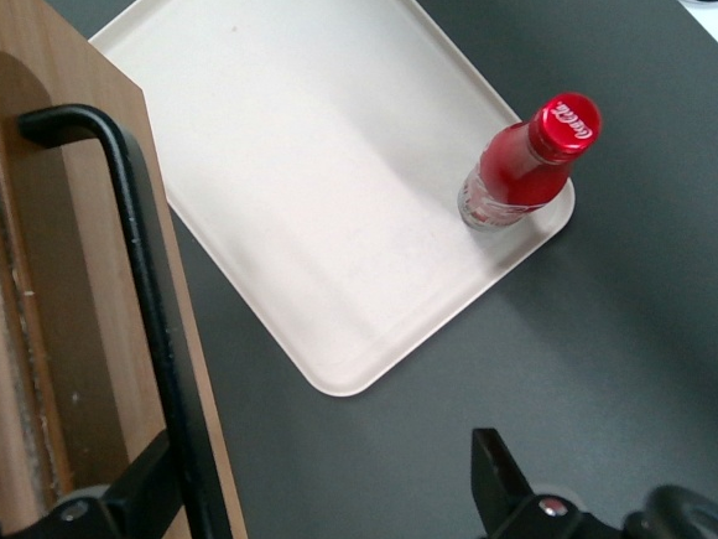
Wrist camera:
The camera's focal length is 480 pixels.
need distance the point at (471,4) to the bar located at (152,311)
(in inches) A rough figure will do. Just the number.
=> 16
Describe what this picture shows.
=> A red-capped Coca-Cola bottle stands on a white tray on a dark grey surface, with a wooden piece and a black handle at the left and black gripper parts along the bottom edge.
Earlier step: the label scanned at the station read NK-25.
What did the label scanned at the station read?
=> NK-25
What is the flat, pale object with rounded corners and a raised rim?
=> A white tray
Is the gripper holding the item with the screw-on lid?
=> No, the gripper is not holding it.
